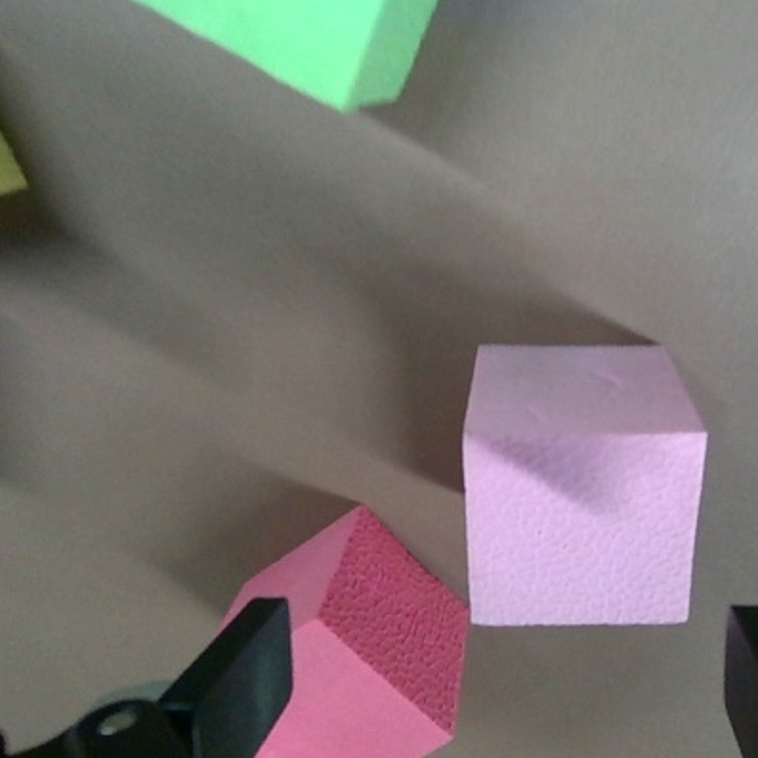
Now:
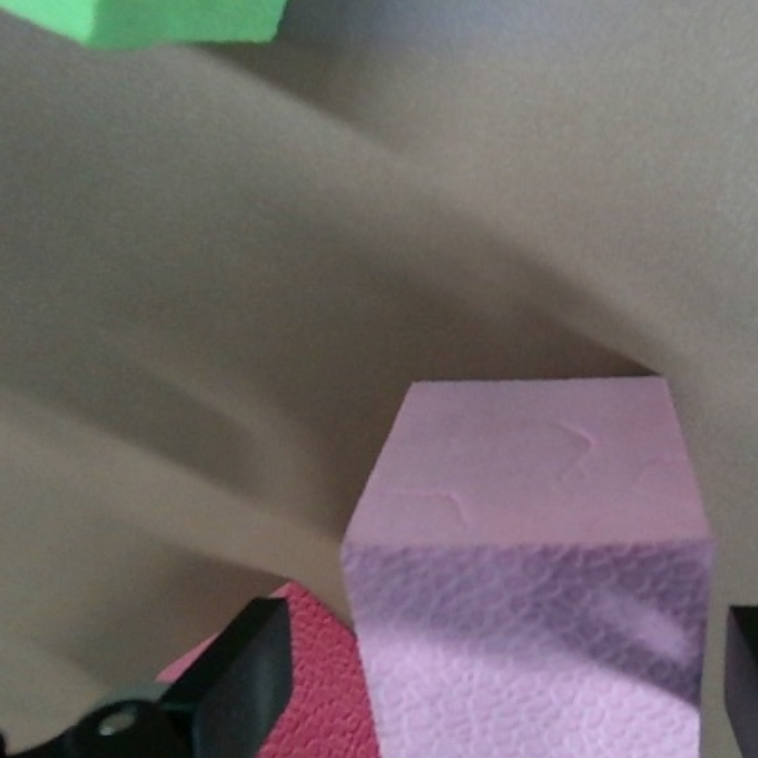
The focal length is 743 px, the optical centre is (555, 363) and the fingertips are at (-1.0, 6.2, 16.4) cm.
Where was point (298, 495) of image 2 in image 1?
[374, 434]
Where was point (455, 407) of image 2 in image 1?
[516, 361]
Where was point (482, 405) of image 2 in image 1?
[535, 360]
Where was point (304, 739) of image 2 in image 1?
[382, 613]
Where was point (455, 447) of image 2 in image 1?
[523, 383]
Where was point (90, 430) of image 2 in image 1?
[216, 381]
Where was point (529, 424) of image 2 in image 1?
[572, 372]
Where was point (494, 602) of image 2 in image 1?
[563, 475]
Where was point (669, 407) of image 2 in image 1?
[669, 363]
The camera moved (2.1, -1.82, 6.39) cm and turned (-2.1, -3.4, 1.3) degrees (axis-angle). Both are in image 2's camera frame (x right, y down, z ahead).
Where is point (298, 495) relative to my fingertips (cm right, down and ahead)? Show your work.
In image 1: (374, 434)
Lens distortion: small
With the camera's turn undone = (374, 434) rotated by (2.1, 3.4, -1.3) degrees = (422, 409)
Disparity in x = 422 - 298 = 124 px
Pixels from centre = 422 - 555 = -133 px
Depth = (focal length * move right - pixels from centre * move ahead) / disparity = (743 * 2.1 - (-133) * 6.39) / 124 = (1560.3 - (-849.87)) / 124 = 2410.17 / 124 = 19.4 cm
Right of the camera = (x - centre x) * depth / focal length = (298 - 555) * 19.4 / 743 = -6.7 cm
Down from the camera = (y - centre y) * depth / focal length = (495 - 363) * 19.4 / 743 = 3.4 cm
From the fingertips = (right, down, depth) - fingertips = (-6.7, 3.4, 19.4) - (-1.0, 6.2, 16.4) = (-5.7, -2.8, 3.0) cm
Between the fingers? no
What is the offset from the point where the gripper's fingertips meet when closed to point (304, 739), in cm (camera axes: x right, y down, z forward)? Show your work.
In image 1: (382, 613)
Lens distortion: small
With the camera's turn undone = (382, 613) rotated by (2.1, 3.4, -1.3) degrees = (435, 584)
Disparity in y = 584 - 739 = -155 px
Pixels from centre = 584 - 363 = 221 px
Depth = (focal length * move down - pixels from centre * move ahead) / disparity = (743 * (-1.82) - 221 * 6.39) / (-155) = (-1352.26 - 1412.19) / (-155) = -2764.45 / (-155) = 17.8 cm
Right of the camera = (x - centre x) * depth / focal length = (304 - 555) * 17.8 / 743 = -6.0 cm
Down from the camera = (y - centre y) * depth / focal length = (739 - 363) * 17.8 / 743 = 9.0 cm
From the fingertips = (right, down, depth) - fingertips = (-6.0, 9.0, 17.8) - (-1.0, 6.2, 16.4) = (-5.0, 2.8, 1.4) cm
Between the fingers? no
